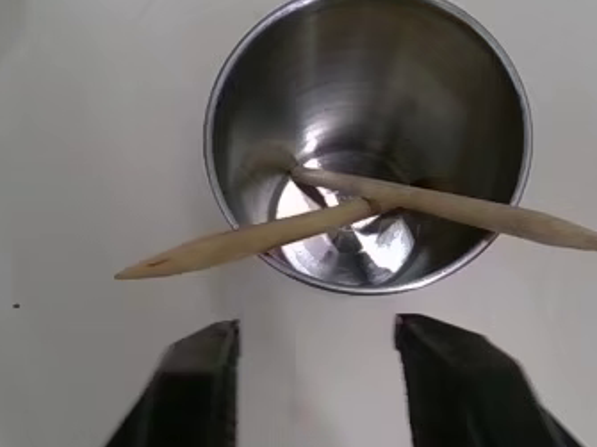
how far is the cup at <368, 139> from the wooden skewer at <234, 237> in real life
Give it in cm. Just about 5.8 cm.
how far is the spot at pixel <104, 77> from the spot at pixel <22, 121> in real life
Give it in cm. Just about 3.1 cm.
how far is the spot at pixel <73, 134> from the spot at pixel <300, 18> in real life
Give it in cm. Just about 10.3 cm.
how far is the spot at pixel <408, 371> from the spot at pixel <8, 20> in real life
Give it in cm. Just about 21.0 cm.
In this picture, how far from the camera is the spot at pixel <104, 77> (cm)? Maybe 24.1 cm.
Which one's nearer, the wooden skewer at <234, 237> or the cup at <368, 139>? It looks like the wooden skewer is nearer.
